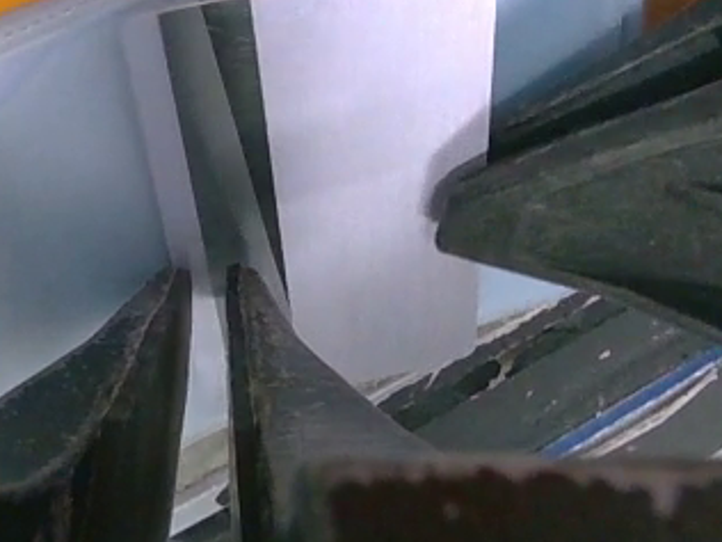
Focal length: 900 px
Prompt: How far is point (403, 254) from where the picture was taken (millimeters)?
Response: 156mm

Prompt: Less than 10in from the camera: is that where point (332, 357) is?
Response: Yes

